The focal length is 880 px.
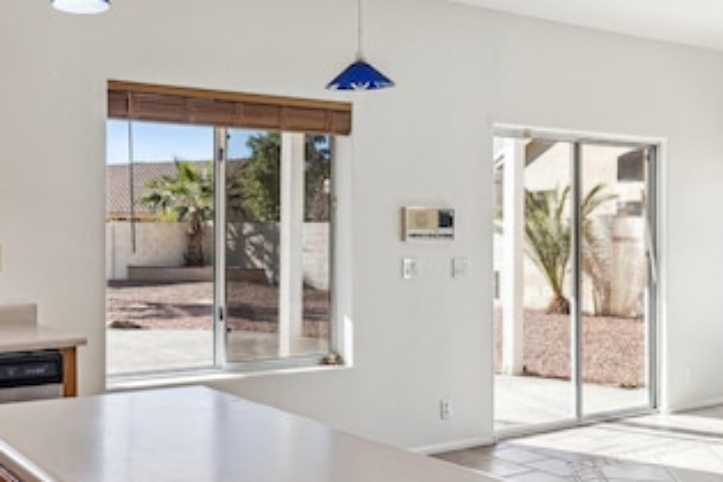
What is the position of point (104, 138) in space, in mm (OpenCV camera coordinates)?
(-1200, -478, 3968)

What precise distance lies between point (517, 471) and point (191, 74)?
2781 millimetres

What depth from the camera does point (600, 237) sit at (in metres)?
6.61

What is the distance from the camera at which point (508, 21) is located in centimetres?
572

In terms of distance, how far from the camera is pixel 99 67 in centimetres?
393

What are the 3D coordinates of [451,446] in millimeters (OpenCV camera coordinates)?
(508, 1214, 5401)

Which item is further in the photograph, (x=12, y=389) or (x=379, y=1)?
(x=379, y=1)

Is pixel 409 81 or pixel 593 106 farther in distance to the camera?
pixel 593 106

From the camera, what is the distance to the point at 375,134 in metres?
5.01

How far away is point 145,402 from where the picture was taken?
224 cm

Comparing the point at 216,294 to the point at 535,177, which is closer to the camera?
the point at 216,294

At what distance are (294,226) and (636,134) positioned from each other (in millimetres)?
2981

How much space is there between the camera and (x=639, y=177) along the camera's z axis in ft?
22.5

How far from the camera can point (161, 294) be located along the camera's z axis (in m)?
4.29

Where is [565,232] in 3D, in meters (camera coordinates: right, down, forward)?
(1.38, -0.06, 6.40)

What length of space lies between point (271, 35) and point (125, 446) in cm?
316

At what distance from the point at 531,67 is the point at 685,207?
1908 mm

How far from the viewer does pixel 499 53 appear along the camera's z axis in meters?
5.66

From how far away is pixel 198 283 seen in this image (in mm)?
4446

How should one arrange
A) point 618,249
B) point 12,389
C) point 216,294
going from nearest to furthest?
point 12,389 → point 216,294 → point 618,249

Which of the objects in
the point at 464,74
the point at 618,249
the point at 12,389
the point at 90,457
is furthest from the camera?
the point at 618,249

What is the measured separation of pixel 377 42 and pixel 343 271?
1.31 metres

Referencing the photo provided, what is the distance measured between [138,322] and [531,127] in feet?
9.76
